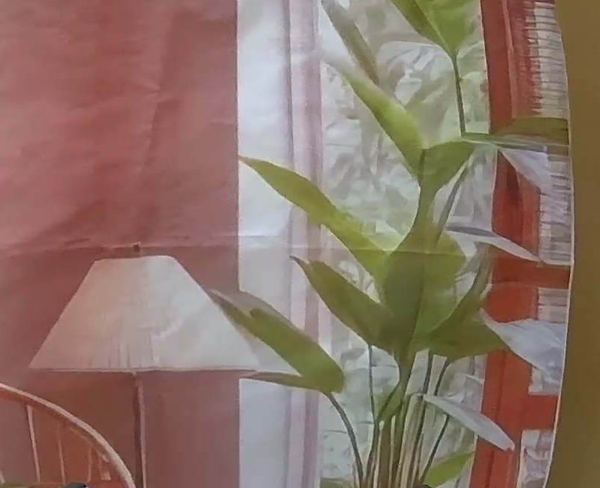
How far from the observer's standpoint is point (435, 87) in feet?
1.987

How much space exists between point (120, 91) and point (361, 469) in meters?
0.503

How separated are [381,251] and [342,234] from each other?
0.150 feet

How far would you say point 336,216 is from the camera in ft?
1.950

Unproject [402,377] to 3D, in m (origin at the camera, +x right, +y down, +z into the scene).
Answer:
(0.117, 0.147, 0.612)

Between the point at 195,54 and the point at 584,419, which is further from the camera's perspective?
the point at 584,419

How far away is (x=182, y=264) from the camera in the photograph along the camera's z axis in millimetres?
572

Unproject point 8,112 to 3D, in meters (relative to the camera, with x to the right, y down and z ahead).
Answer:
(-0.307, -0.156, 0.539)

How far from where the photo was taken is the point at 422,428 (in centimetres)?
61.7

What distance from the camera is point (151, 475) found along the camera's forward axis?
58.9 cm

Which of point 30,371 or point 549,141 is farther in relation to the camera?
point 549,141

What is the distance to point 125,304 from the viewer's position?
565 millimetres

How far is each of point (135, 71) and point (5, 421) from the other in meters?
0.418

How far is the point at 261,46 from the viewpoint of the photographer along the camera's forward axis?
1.897ft

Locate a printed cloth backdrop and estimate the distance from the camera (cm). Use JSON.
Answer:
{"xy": [107, 152], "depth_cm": 55.8}

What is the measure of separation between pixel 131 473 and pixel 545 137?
0.631 metres

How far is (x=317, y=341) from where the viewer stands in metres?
0.597
